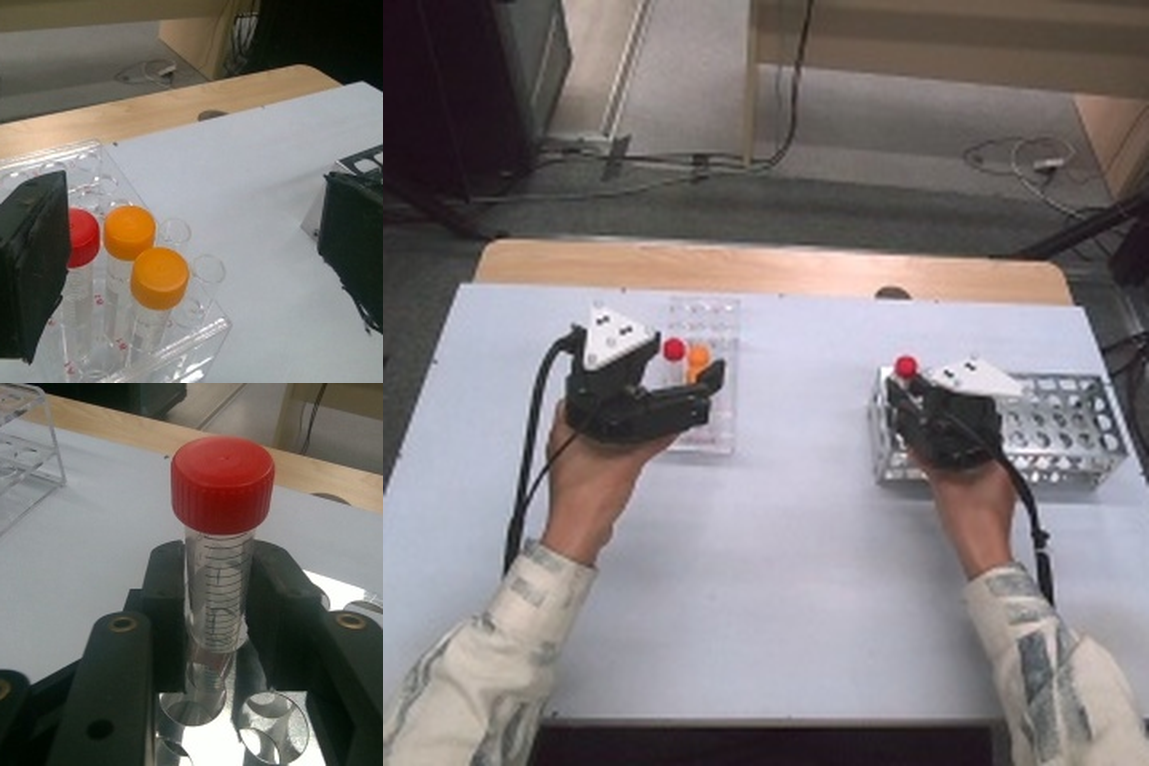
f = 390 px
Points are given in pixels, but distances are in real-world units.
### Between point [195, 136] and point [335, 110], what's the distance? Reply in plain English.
Straight-line distance, point [195, 136] to point [335, 110]: 0.205 meters.

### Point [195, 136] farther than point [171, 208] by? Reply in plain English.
The distance from the camera to point [195, 136] minus the distance to point [171, 208] comes out to 0.084 meters.

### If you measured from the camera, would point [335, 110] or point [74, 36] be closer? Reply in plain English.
In the depth comparison of point [335, 110] and point [74, 36], the closer one is point [335, 110].

